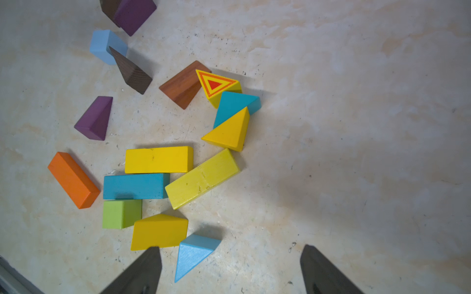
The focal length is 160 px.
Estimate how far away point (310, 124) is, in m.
0.178
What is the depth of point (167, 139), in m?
0.220
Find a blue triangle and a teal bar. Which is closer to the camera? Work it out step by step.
Blue triangle: pixel (193, 254), depth ≈ 16.5 cm
Teal bar: pixel (134, 186), depth ≈ 20.7 cm
Depths: 16.5 < 20.7
Answer: blue triangle
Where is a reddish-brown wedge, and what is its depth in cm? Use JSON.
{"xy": [182, 85], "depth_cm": 20.2}
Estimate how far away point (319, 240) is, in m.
0.164
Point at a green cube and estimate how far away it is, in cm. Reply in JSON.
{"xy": [122, 214], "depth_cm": 18.9}
